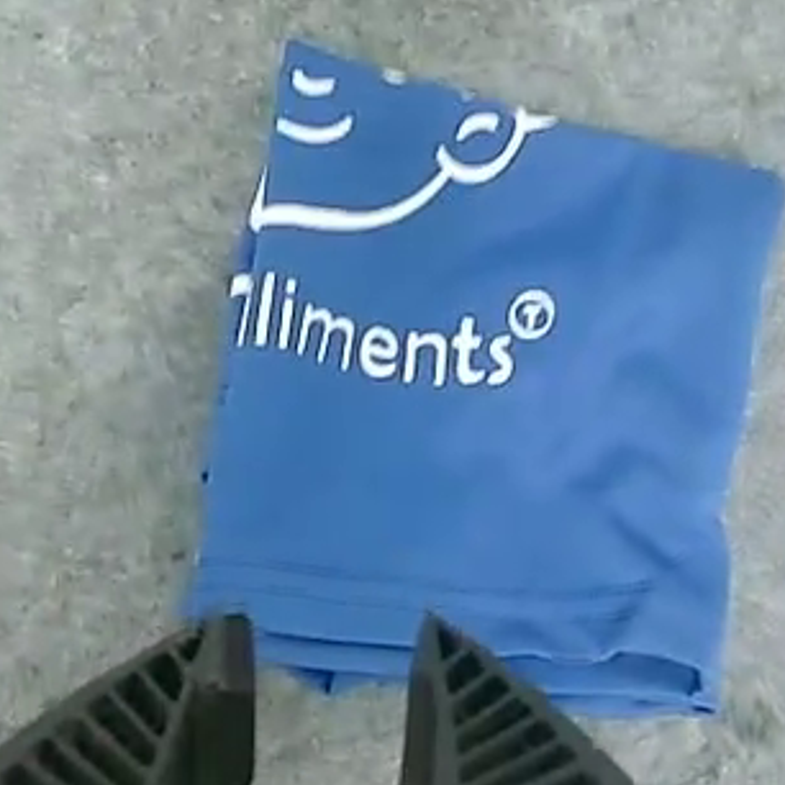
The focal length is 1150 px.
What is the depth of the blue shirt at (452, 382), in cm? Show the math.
Actual span ≈ 13.8 cm
Edge pixels: (226, 352), (739, 421)
Span in pixels = √((739 - 226)² + (421 - 352)²) = 518 px
Distance = focal length × actual span / span in pixels = 1150 × 13.8 / 518 = 30.6 cm
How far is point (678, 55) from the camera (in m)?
0.361
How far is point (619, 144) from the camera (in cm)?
33.8
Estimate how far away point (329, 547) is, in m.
0.300
